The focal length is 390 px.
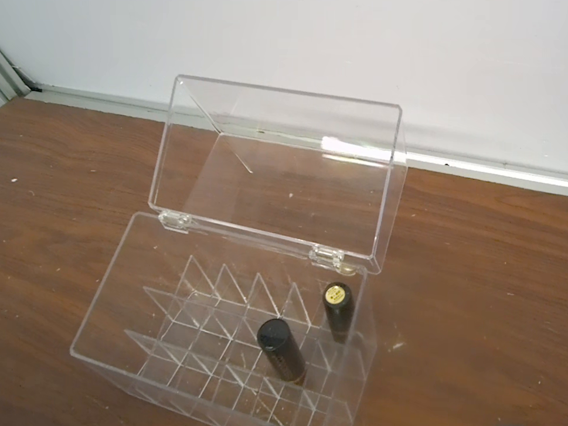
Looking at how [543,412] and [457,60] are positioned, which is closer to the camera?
[543,412]

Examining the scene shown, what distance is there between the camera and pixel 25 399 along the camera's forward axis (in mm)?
368

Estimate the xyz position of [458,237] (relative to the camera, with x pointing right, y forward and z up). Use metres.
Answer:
(0.173, 0.362, -0.022)

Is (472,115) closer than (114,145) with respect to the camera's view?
Yes

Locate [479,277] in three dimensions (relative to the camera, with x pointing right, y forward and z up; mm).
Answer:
(179, 330, -55)

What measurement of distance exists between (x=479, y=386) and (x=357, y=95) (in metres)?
0.302

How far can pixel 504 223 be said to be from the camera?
36.1 centimetres

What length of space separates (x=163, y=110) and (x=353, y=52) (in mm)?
319

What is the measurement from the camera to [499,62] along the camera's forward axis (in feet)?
1.083

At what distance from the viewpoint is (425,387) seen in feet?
0.927

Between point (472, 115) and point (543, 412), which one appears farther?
point (472, 115)

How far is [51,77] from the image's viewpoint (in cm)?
67.8

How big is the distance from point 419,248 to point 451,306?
65 mm

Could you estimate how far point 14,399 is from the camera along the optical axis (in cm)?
37.1

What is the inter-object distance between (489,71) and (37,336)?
1.553 ft

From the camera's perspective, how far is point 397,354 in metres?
0.304

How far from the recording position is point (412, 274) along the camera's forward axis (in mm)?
348
